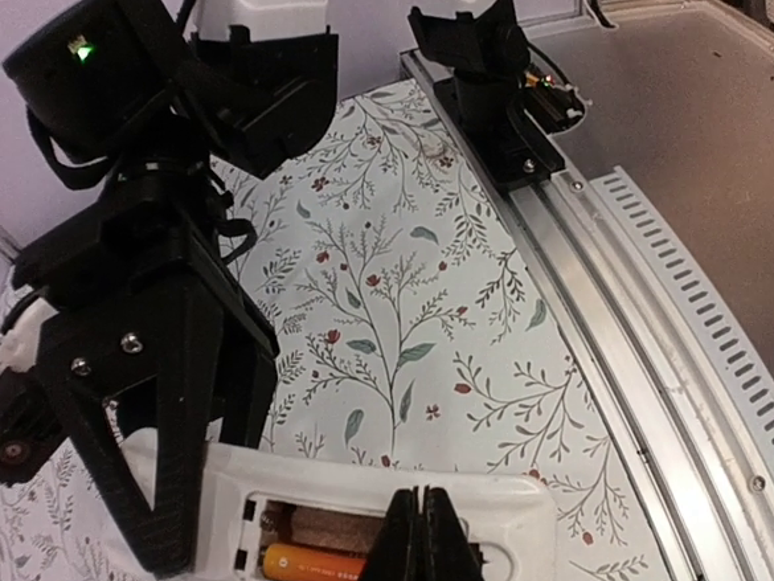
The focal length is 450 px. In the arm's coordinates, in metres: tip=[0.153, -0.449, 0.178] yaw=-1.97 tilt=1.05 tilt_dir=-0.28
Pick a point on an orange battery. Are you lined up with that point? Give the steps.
Orange battery: pixel (311, 568)
Where the gripper would land if it went straight down: (479, 533)
Offset right in the image ≈ -0.027 m
Offset up in the image ≈ -0.016 m
Image right, in the arm's axes = (cos(yaw), sin(yaw)) = (cos(-1.97), sin(-1.97)) = (-0.389, -0.921)
Image up, in the arm's axes = (-sin(yaw), cos(yaw)) = (0.921, -0.389)
Move = offset right × image right + offset up × image up = -0.027 × (-0.389, -0.921) + (-0.016) × (0.921, -0.389) = (-0.004, 0.031) m
Goal = tip + move = (0.153, -0.449) + (-0.004, 0.031) = (0.149, -0.418) m
Distance to move = √((-0.004)² + 0.031²) = 0.031 m
Lined up (within 0.02 m)? 0.031 ≥ 0.02, so no
